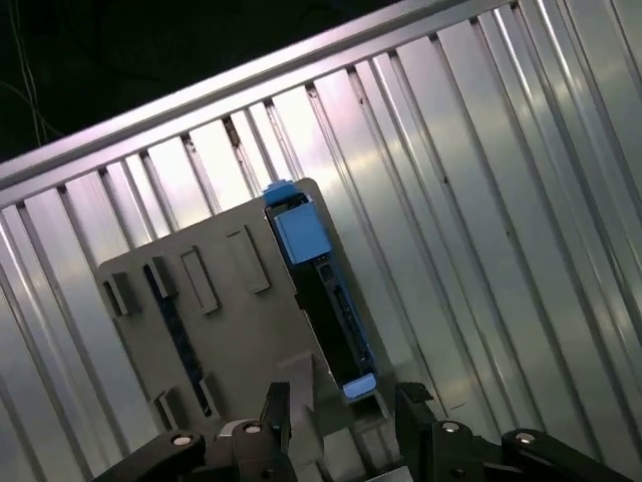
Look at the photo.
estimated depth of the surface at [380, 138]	36.0 cm
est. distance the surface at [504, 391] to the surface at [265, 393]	21.8 cm
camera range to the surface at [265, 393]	35.1 cm
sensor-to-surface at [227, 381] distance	34.9 cm
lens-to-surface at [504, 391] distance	36.4 cm
